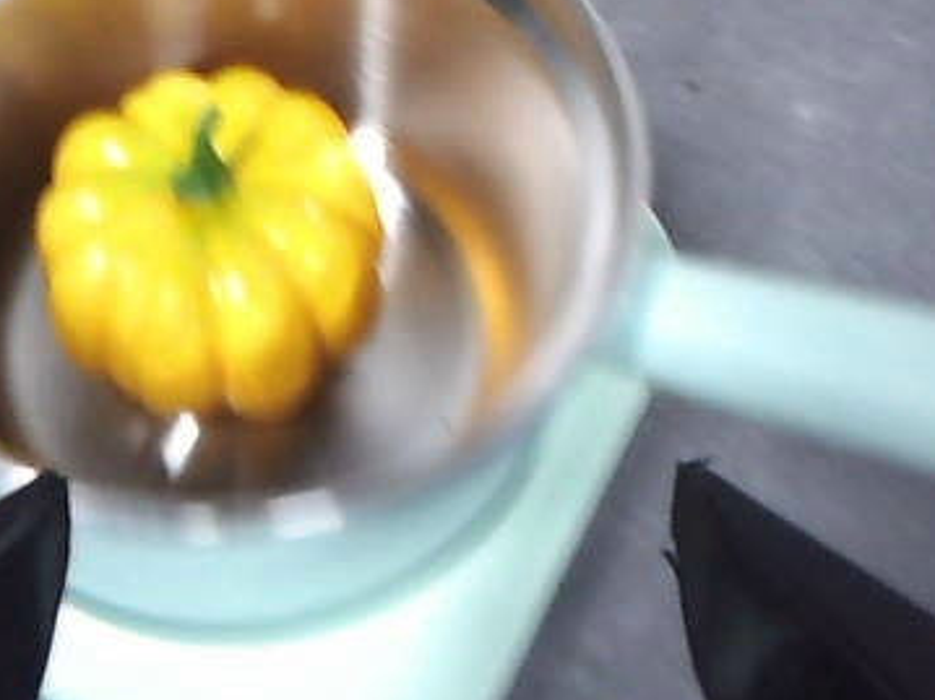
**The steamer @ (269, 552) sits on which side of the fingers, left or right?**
left

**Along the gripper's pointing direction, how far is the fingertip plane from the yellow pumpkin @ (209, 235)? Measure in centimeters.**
13 cm

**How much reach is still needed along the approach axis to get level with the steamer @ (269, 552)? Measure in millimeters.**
53 mm

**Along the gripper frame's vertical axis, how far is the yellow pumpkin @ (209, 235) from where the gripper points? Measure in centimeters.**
down by 2 cm

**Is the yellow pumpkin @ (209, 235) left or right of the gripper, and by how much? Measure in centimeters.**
left by 3 cm

